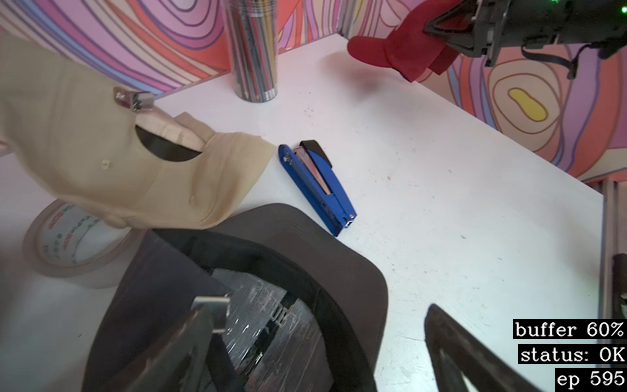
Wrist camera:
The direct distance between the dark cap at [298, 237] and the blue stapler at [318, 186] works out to 3.0 in.
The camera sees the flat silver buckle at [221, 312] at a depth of 5.1 in.
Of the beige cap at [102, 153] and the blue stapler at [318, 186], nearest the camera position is the beige cap.
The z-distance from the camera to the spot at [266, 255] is 9.1 in.
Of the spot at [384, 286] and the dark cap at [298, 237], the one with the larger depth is the dark cap at [298, 237].
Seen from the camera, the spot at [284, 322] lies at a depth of 8.8 in.
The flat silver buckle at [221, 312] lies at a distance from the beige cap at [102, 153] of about 7.7 in.
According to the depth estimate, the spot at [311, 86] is 19.1 in from the camera.
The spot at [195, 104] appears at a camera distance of 15.8 in.
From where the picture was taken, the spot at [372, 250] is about 11.7 in away.
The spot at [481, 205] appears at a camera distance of 14.4 in.
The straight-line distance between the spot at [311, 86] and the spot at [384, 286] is 16.2 in.
